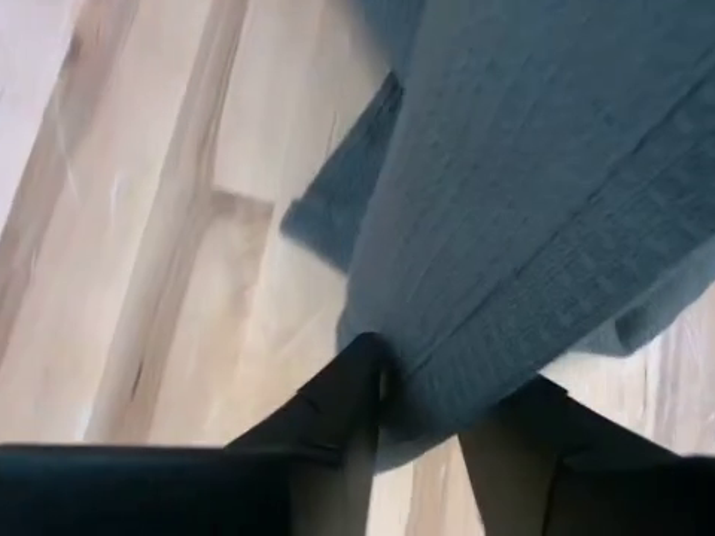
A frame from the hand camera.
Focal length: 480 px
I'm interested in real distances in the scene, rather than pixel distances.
| straight-line distance the spot at pixel (236, 161) to the spot at pixel (468, 337) | 139mm |
| straight-line distance the spot at pixel (300, 305) to the spot at pixel (428, 408) | 103mm |
| straight-line distance the spot at pixel (6, 140) to the spot at pixel (9, 428) | 100mm |
| farther-by the spot at pixel (151, 377) vs the spot at pixel (468, 337) | 87mm |
